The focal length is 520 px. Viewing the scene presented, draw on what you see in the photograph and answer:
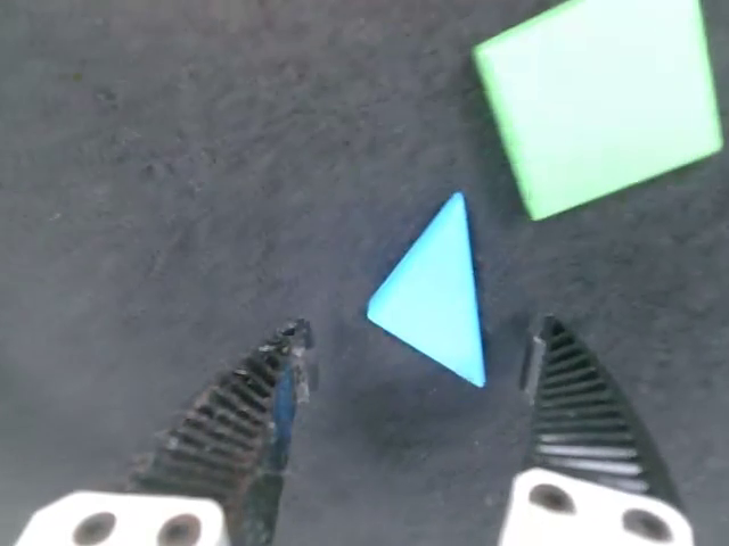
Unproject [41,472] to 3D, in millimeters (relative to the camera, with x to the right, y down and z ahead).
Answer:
(-95, 62, 156)

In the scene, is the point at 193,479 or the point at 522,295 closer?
the point at 193,479

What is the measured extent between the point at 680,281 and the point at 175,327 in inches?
4.82

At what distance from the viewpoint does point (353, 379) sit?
0.450ft

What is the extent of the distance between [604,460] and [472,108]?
0.225 ft

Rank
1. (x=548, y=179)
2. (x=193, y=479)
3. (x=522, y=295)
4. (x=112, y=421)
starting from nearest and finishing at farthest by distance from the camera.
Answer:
(x=193, y=479) < (x=548, y=179) < (x=522, y=295) < (x=112, y=421)

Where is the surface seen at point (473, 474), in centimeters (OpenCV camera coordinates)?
(3.4, 6.2, 15.3)

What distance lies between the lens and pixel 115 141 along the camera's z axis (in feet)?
0.358

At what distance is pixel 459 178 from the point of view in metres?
0.111

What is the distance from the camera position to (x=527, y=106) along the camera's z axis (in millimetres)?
97

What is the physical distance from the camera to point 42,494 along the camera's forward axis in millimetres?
160

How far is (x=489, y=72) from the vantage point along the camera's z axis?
0.095 m

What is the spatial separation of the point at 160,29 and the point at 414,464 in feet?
0.419

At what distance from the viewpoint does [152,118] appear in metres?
0.107

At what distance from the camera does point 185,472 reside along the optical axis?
0.276 feet

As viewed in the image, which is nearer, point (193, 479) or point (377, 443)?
point (193, 479)

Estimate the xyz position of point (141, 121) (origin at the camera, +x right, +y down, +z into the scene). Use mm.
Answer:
(-45, -30, 107)

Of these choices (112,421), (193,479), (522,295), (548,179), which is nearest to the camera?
(193,479)

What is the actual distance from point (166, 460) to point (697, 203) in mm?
118

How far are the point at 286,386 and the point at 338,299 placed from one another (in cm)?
2.7

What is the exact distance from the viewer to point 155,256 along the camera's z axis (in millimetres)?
121

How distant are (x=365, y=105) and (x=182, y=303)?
6.5 cm

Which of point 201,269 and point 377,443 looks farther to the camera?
point 377,443
